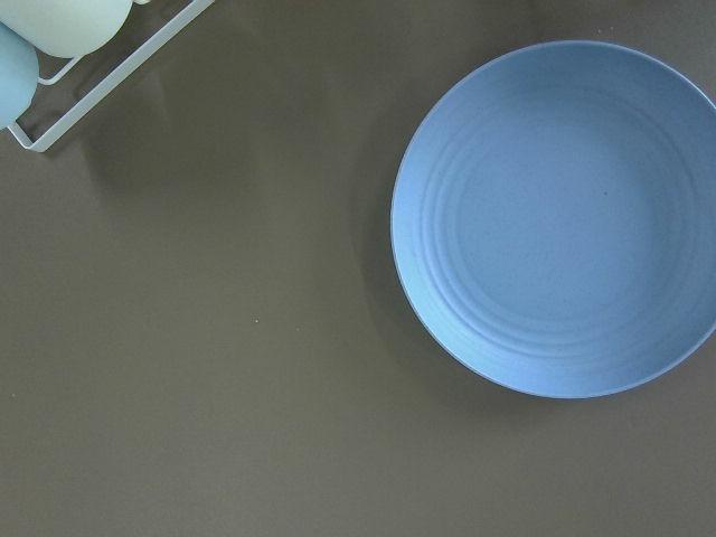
Give the pixel coordinates of a plate.
(559, 218)

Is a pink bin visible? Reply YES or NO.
NO

What's the camera depth reading for point (474, 88)? A rough figure will do. Don't use digits.
thirty-four centimetres

